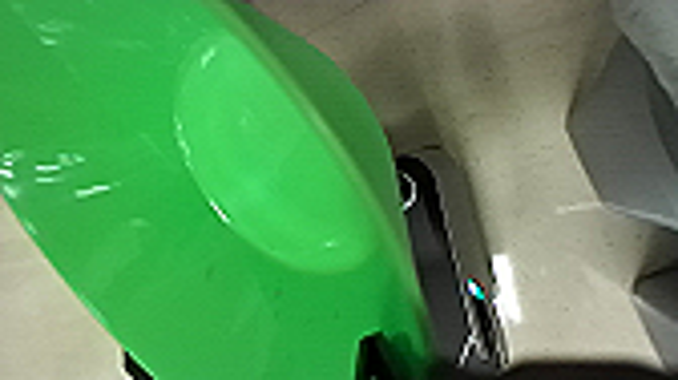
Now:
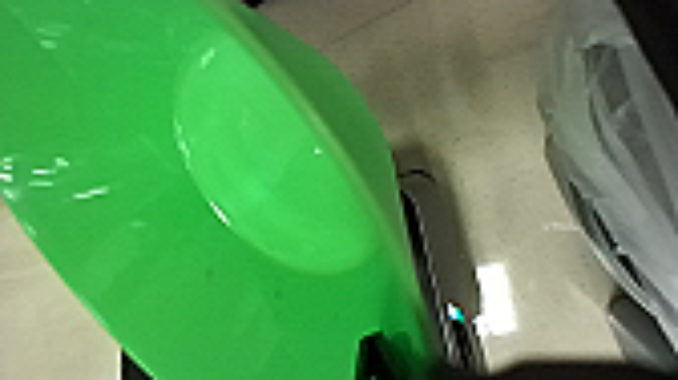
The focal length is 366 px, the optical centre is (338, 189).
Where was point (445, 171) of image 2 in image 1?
[460, 149]
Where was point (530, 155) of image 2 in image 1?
[550, 130]
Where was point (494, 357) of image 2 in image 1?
[513, 338]
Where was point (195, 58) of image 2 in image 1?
moved
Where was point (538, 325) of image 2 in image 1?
[558, 307]
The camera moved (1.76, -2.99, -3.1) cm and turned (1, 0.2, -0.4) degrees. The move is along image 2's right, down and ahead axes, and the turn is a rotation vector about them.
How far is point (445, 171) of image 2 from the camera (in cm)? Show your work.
In image 1: (460, 149)
Lens distortion: small
Corrected for the turn = (460, 149) rotated by (-1, -0.2, 0.4) degrees = (459, 156)
Shift in y = 156 − 171 = -15 px
Pixels from centre = 156 − 189 = -33 px
Depth = (focal length × move down − pixels from centre × move ahead) ÷ shift = (366 × (-2.99) − (-33) × (-3.1)) ÷ (-15) = (-1094.34 − 102.3) ÷ (-15) = -1196.64 ÷ (-15) = 79.8 cm
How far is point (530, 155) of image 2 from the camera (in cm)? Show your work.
In image 1: (550, 130)
Lens distortion: small
Corrected for the turn = (550, 130) rotated by (-1, -0.2, 0.4) degrees = (548, 138)
Shift in x = 548 − 530 = 18 px
Pixels from centre = 548 − 338 = 210 px
Depth = (focal length × move right − pixels from centre × move ahead) ÷ shift = (366 × 1.76 − 210 × (-3.1)) ÷ 18 = (644.16 − (-651)) ÷ 18 = 1295.16 ÷ 18 = 72.0 cm
